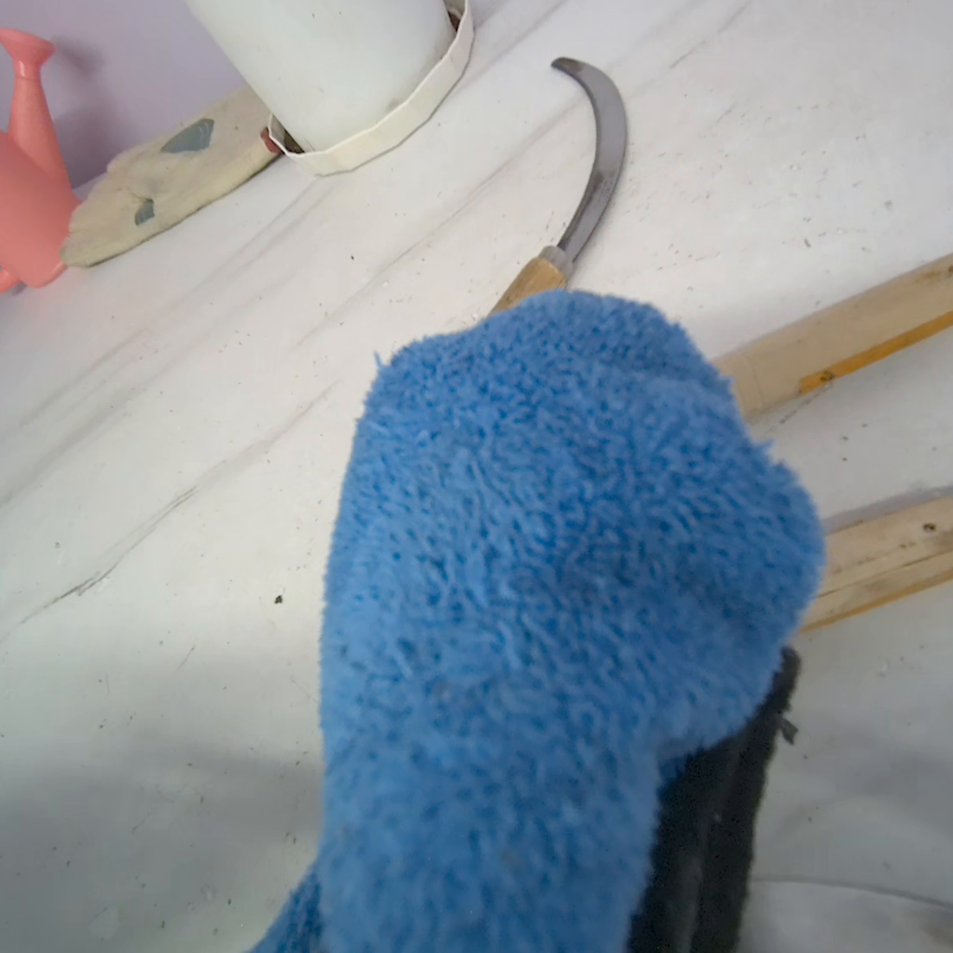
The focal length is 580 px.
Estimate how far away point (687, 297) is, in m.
0.246
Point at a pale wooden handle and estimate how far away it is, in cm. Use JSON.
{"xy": [859, 330], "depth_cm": 19.1}
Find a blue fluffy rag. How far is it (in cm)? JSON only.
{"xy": [576, 565], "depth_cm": 6.1}
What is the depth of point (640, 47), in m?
0.323
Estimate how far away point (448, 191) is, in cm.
34.6
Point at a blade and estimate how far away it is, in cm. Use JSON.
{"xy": [605, 97], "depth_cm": 31.7}
